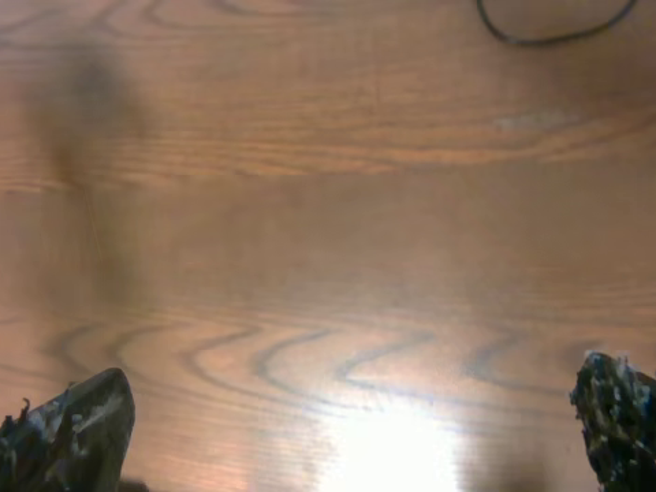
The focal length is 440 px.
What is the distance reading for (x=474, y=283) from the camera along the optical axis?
17.97 inches

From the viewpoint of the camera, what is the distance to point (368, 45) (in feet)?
1.715

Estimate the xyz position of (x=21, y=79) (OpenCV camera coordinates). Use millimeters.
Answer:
(-468, -254, 684)

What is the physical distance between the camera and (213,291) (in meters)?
0.545

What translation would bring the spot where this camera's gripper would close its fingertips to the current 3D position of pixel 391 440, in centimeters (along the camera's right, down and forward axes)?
(6.4, 17.0, 36.9)

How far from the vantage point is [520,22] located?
0.473 m

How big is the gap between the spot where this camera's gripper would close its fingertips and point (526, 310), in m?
0.398

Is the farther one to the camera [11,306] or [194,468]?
[11,306]

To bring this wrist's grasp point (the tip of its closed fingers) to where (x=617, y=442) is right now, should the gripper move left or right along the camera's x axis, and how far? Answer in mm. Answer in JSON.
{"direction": "right", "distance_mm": 52}

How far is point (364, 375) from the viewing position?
1.573 feet

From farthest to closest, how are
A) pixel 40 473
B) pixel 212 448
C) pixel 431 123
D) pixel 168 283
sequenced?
pixel 168 283
pixel 212 448
pixel 431 123
pixel 40 473

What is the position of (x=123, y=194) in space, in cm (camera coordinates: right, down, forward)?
(-27.3, -6.9, 60.1)

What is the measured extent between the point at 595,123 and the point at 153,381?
0.580 m

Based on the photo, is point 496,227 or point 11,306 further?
point 11,306

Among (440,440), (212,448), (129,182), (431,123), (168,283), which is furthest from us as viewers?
(129,182)

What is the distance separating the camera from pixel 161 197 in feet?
1.912

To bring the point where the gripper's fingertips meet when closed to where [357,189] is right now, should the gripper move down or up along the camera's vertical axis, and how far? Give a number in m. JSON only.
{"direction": "up", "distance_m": 0.099}

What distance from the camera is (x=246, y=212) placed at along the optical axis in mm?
544

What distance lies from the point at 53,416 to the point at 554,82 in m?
0.516

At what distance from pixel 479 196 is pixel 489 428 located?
0.237 m

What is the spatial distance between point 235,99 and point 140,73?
0.160m

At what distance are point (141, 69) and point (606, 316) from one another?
0.644 meters

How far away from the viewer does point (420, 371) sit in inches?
18.22

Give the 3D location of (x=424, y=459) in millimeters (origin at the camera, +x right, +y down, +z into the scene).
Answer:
(99, 220, 452)

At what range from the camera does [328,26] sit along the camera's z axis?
54.1 cm

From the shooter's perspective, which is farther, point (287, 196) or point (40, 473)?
point (287, 196)

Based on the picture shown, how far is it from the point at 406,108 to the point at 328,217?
152mm
